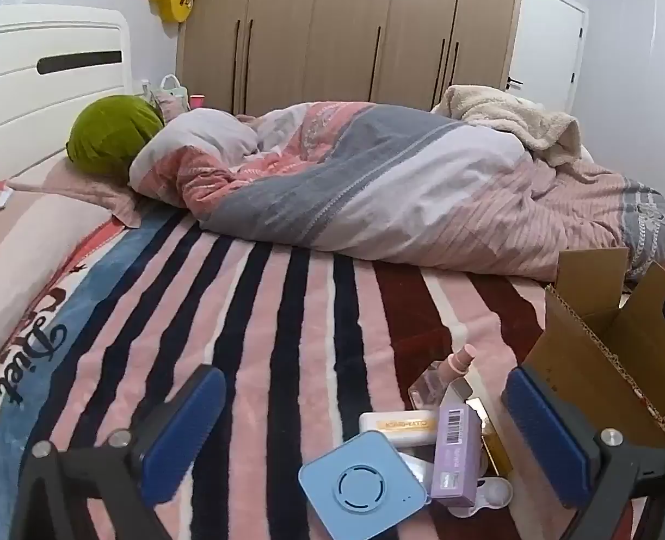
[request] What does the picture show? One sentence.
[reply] A gripper reaches over a bed with a striped cover, where small items lie near an open cardboard box and a rumpled duvet.
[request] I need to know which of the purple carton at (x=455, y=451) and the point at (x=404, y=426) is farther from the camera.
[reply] The point at (x=404, y=426).
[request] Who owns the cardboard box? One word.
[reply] Unknown
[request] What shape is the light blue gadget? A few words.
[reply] Square with rounded corners
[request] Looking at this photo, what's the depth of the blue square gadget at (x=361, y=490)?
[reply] 8.3 in.
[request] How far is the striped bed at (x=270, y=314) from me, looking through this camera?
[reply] 16.5 in.
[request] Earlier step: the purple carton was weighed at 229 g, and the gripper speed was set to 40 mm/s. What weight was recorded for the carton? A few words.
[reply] 229 g
